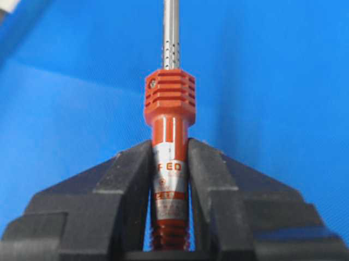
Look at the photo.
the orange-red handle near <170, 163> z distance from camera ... 14.8 cm.
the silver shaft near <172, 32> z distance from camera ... 16.3 cm.
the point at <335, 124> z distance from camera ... 21.2 cm.
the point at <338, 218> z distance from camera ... 18.4 cm.
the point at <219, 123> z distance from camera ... 21.9 cm.
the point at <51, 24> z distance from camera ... 27.2 cm.
